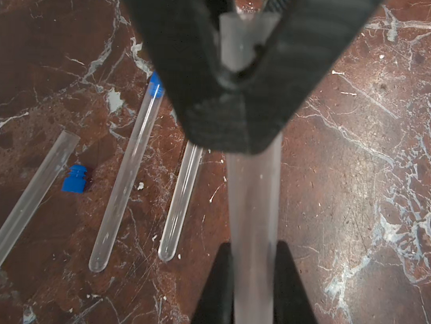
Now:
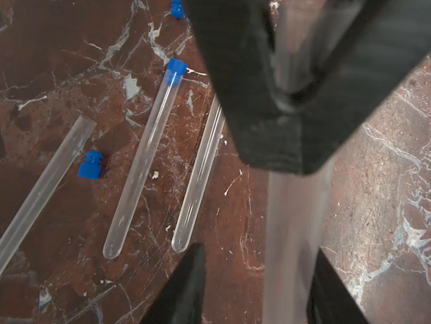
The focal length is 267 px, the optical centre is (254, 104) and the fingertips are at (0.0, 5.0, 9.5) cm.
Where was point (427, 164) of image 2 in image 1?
[400, 163]
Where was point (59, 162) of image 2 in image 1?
[42, 178]
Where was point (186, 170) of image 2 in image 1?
[171, 179]
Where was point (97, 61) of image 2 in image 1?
[80, 76]
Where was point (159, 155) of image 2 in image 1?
[143, 166]
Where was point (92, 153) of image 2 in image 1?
[76, 167]
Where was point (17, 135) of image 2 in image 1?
out of view
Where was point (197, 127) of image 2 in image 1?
[181, 137]
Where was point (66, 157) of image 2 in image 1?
[49, 173]
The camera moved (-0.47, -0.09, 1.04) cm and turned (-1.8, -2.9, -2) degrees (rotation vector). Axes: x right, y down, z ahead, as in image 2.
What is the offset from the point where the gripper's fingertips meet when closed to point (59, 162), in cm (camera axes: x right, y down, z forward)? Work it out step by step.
Match in image 1: (42, 178)
Lens distortion: small
Corrected for the turn = (42, 178) rotated by (1.8, 2.9, 2) degrees = (63, 160)
Parallax in x = 63 - 59 = 4 px, too small to triangulate
Depth ≈ 22.3 cm
Right of the camera ≈ -16.3 cm
Down from the camera ≈ 4.5 cm
From the fingertips = (right, down, depth) - fingertips = (-16.3, 4.5, 22.3) - (0.0, 5.0, 9.5) = (-16.3, -0.5, 12.8) cm
Between the fingers? no
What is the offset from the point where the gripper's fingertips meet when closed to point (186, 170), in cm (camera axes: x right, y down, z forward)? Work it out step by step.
Match in image 1: (171, 179)
Lens distortion: small
Corrected for the turn = (171, 179) rotated by (1.8, 2.9, 2) degrees = (184, 166)
Parallax in y = 166 - 170 = -4 px, too small to triangulate
Depth ≈ 23.1 cm
Right of the camera ≈ -5.9 cm
Down from the camera ≈ 5.3 cm
From the fingertips = (right, down, depth) - fingertips = (-5.9, 5.3, 23.1) - (0.0, 5.0, 9.5) = (-5.9, 0.3, 13.6) cm
Between the fingers? no
